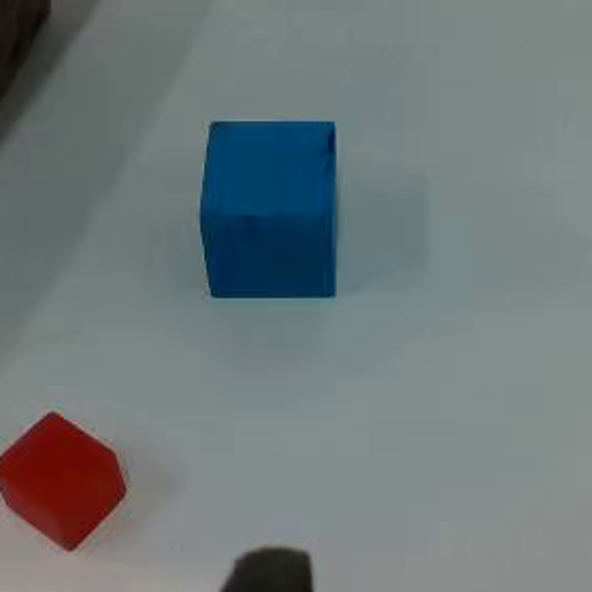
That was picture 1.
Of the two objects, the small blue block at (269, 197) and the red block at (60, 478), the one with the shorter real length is the red block.
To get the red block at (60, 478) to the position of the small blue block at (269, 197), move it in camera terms 65 millimeters to the right, 96 millimeters up and 47 millimeters forward.
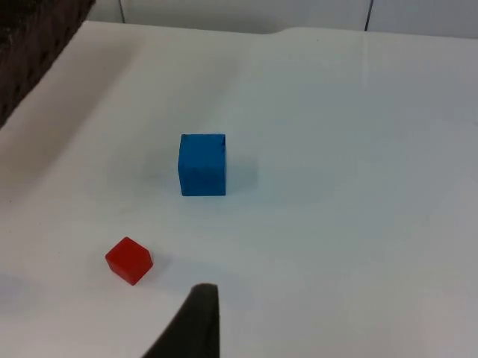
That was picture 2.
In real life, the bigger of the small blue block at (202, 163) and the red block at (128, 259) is the small blue block.
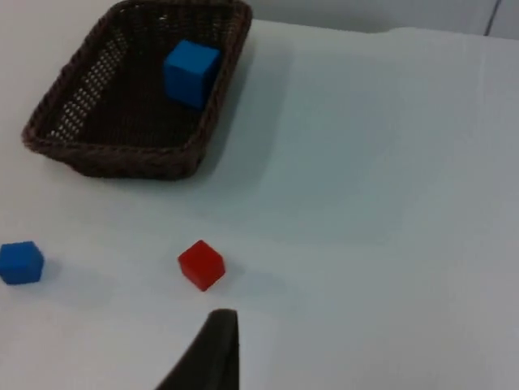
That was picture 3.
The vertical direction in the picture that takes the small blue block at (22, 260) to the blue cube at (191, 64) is up.
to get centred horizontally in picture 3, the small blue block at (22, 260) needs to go right.
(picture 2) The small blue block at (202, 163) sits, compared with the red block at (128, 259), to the right in the photo.
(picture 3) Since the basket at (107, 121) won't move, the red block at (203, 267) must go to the left in the image to meet it.
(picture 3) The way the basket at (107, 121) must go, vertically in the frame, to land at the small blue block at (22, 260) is down.
